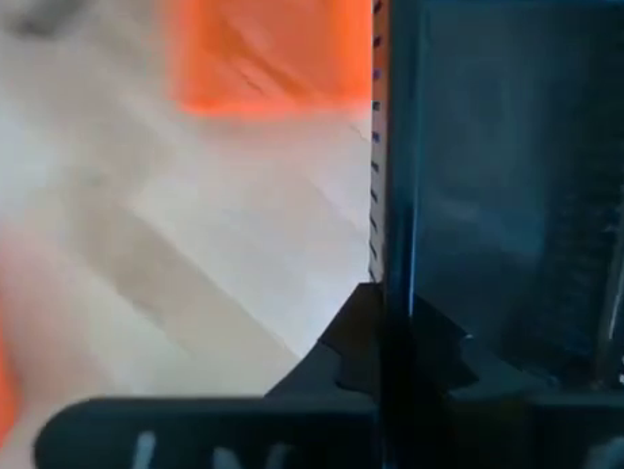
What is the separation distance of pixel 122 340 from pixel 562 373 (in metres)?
0.269

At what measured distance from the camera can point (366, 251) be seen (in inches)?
12.56

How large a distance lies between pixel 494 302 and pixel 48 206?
0.285m

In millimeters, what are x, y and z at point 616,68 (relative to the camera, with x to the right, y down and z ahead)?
(108, -59, 148)

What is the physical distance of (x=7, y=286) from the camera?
0.296 metres

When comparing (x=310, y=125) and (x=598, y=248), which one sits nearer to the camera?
(x=598, y=248)

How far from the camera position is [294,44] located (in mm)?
306

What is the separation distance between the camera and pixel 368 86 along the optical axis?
31.1 centimetres

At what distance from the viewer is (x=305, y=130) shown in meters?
0.311

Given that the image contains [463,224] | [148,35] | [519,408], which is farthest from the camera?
[148,35]

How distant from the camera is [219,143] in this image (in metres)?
0.306

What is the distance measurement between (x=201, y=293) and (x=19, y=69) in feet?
0.626

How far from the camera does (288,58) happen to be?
1.004ft

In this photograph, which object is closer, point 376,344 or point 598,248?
point 376,344

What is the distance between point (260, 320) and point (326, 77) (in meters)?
0.180

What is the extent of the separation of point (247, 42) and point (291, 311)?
0.192 meters

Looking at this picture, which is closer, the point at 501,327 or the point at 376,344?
the point at 376,344

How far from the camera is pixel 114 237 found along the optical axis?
0.990ft

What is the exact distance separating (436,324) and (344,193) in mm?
241

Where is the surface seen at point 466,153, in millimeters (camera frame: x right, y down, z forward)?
(54, -28, 149)

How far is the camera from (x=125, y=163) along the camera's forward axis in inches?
11.83

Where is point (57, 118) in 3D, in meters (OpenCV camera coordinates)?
(-0.171, -0.078, 0.295)

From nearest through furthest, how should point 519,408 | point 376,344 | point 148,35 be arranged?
point 519,408 < point 376,344 < point 148,35
